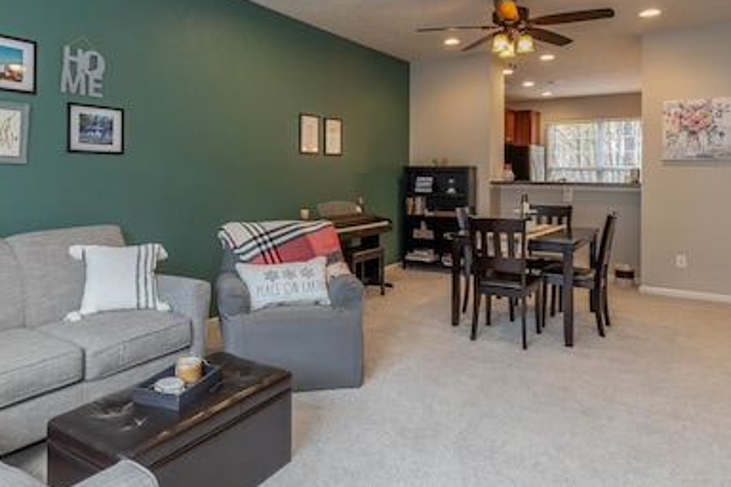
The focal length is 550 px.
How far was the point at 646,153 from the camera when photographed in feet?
19.4

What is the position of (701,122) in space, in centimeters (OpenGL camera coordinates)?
(322, 120, -555)

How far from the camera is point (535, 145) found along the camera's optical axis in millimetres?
10568

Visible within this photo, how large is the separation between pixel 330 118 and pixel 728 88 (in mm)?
3788

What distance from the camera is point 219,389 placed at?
7.07 feet

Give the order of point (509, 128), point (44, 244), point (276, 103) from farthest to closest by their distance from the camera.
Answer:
point (509, 128), point (276, 103), point (44, 244)

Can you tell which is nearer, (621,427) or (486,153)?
(621,427)

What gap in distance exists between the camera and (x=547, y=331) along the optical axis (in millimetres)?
4497

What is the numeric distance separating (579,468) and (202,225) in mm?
2949

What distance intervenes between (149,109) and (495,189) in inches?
183

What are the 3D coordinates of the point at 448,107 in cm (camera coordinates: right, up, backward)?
(102, 172, -688)

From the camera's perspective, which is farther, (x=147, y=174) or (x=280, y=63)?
(x=280, y=63)

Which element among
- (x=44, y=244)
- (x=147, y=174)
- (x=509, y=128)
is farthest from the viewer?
(x=509, y=128)

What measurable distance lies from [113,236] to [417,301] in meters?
2.95

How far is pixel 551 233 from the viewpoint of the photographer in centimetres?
461

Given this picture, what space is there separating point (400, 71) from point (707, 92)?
3232mm

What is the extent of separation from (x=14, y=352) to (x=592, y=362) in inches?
132

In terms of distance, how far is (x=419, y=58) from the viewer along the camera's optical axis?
6.78 m

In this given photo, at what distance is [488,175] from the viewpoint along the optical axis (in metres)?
6.79

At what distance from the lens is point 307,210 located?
5.36m

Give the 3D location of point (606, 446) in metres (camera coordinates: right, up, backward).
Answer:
(1.08, -0.90, -2.74)

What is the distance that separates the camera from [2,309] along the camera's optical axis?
8.54ft

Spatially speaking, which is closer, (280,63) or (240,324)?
(240,324)
